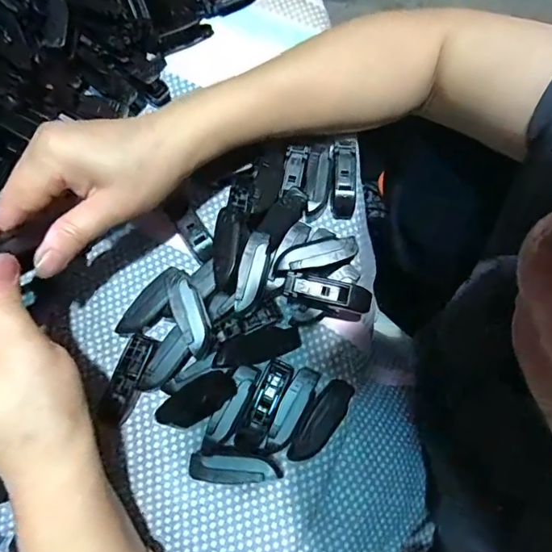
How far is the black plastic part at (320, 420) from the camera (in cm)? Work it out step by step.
Edge pixels: (345, 381), (292, 461)
True size: about 6.0 cm
Size in pixels = sqrt((345 - 292)^2 + (461 - 381)^2) = 96 px
Focal length: about 460 px
Depth = focal length * true size / size in pixels = 460 * 6.0 / 96 = 28.8 cm
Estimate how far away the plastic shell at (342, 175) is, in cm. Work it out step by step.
Edge pixels: (346, 141), (342, 218)
True size: about 5.6 cm
Size in pixels = sqrt((346 - 342)^2 + (218 - 141)^2) = 77 px
Depth = focal length * true size / size in pixels = 460 * 5.6 / 77 = 33.5 cm
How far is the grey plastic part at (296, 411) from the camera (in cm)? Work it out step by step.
Edge pixels: (312, 370), (269, 454)
True size: about 5.9 cm
Size in pixels = sqrt((312 - 269)^2 + (454 - 370)^2) = 94 px
Depth = focal length * true size / size in pixels = 460 * 5.9 / 94 = 28.9 cm
